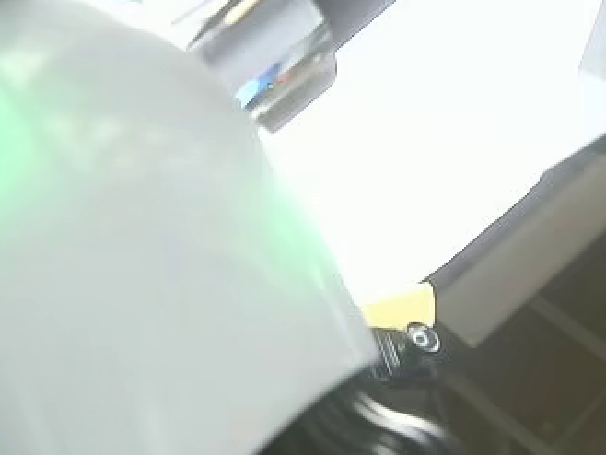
Identify whichever of point [531, 343] and point [457, 330] lies farther from the camera.
point [531, 343]
distance camera point [457, 387]
(Unit: metres)
2.35 metres
So how far is point [590, 56] from point [531, 343], in metres?
1.87 metres
Tell me the distance from the camera to point [586, 273]. (Unit: metres)
2.34 metres
Please report the distance between the lens and point [590, 56]. (Unit: metres)
0.65 metres
If I drew a straight line from point [535, 443] to point [586, 273], how long would it be, in metres?
0.64 metres
